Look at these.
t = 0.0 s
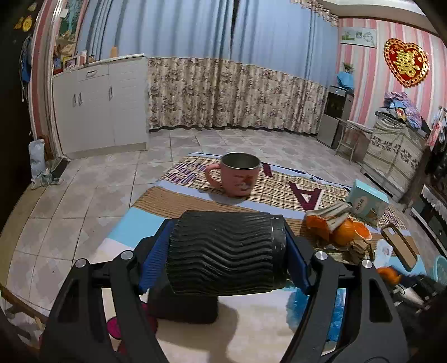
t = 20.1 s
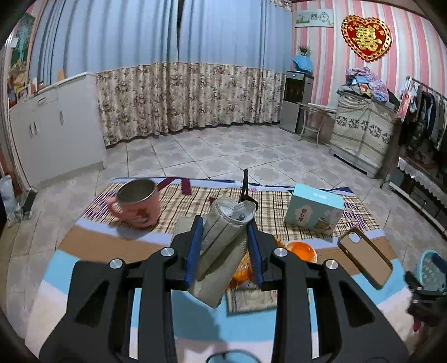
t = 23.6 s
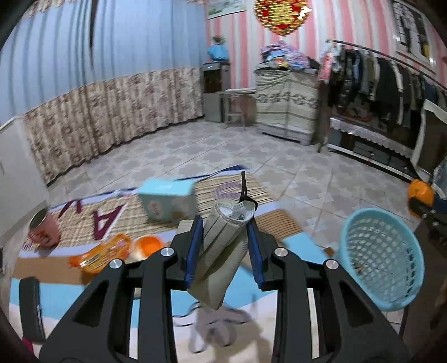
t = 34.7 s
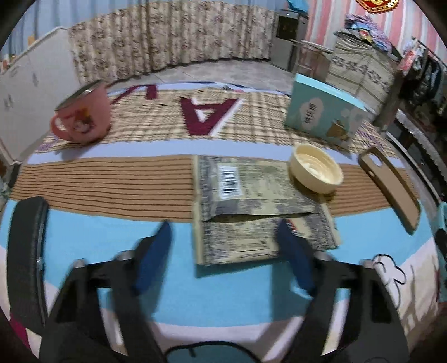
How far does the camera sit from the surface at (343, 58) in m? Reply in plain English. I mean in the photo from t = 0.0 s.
Approximately 1.94 metres.
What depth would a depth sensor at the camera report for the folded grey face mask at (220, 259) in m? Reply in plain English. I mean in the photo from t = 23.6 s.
The depth is 0.10 metres.
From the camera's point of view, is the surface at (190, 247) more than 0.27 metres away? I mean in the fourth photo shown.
No
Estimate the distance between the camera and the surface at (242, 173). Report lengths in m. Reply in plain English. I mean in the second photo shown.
It's roughly 1.42 metres from the lens.
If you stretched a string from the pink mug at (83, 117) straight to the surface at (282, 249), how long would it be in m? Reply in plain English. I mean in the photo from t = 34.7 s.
approx 0.24 metres
